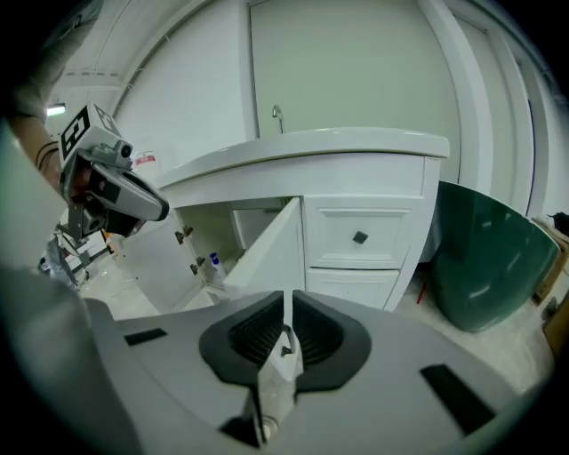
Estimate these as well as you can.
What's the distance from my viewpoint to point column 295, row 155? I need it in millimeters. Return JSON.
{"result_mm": 273}
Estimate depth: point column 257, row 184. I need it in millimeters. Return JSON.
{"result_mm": 324}
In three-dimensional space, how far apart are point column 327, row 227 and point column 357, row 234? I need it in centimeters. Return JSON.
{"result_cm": 7.5}
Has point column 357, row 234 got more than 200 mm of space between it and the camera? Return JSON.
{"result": true}
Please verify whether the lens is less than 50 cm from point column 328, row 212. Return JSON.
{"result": true}
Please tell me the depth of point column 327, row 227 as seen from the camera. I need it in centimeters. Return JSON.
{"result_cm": 31.6}
